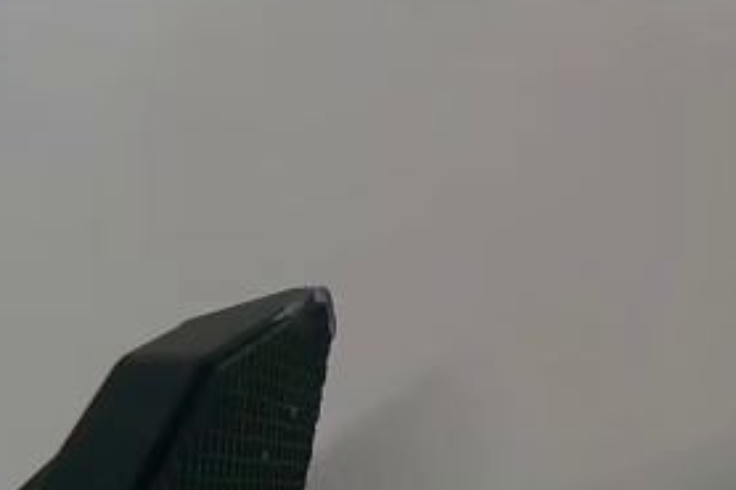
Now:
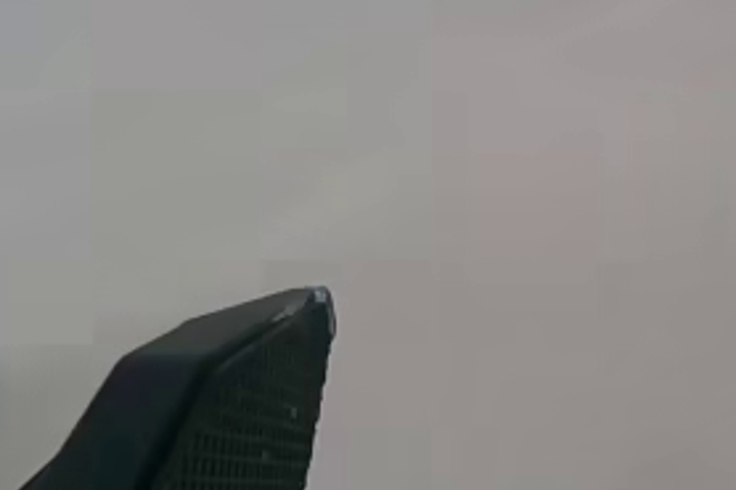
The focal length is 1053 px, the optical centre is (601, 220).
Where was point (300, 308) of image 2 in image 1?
on the gripper
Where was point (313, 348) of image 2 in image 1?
on the gripper
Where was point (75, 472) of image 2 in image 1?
on the gripper
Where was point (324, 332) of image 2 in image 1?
on the gripper
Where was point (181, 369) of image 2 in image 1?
on the gripper
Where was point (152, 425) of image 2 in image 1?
on the gripper
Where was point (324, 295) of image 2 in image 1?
on the gripper
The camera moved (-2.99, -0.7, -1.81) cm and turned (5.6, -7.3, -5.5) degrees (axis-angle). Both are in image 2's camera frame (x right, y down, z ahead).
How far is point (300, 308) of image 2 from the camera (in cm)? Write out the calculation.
In image 1: it moves with the camera, so can't triangulate
Depth by eye ≈ 9.8 cm
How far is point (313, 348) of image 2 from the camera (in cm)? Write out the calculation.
In image 1: it moves with the camera, so can't triangulate
Depth by eye ≈ 10.0 cm
